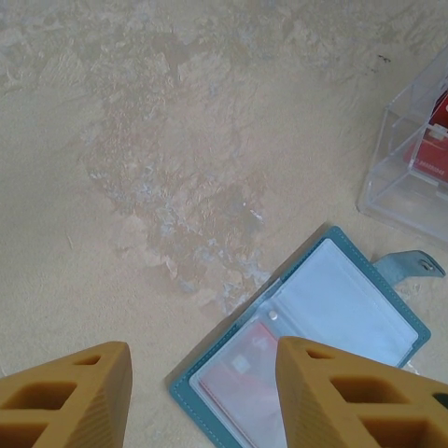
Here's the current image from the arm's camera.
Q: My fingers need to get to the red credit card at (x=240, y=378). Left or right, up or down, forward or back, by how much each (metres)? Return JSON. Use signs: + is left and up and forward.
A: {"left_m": -0.025, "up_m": -0.116, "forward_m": 0.092}
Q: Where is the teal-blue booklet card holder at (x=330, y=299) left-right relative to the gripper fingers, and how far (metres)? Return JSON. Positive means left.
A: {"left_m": -0.089}
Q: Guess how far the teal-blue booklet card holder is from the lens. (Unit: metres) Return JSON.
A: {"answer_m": 0.247}
